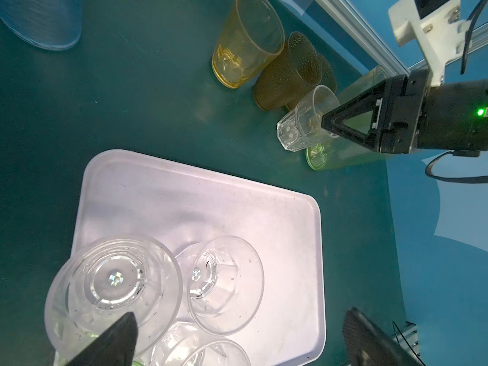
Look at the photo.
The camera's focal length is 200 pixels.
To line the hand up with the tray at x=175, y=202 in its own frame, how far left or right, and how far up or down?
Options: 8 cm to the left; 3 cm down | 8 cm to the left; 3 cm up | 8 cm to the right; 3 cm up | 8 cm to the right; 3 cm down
8 cm to the left; 3 cm down
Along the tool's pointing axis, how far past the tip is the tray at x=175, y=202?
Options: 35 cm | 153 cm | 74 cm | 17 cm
17 cm
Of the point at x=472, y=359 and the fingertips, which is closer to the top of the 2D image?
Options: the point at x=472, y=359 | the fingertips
the fingertips
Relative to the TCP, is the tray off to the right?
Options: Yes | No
No
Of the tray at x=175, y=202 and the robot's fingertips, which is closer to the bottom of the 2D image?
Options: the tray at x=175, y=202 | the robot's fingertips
the robot's fingertips
